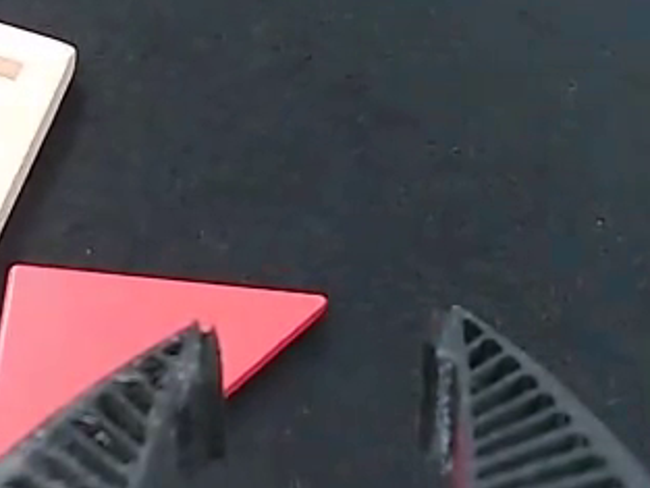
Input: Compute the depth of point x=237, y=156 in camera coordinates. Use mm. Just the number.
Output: 227
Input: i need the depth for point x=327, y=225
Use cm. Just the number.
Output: 22.4
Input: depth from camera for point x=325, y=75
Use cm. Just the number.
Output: 24.7
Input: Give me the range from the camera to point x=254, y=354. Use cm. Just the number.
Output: 19.5
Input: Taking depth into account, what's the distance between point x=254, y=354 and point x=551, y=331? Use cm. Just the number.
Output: 7.5
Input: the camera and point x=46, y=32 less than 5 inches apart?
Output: Nope
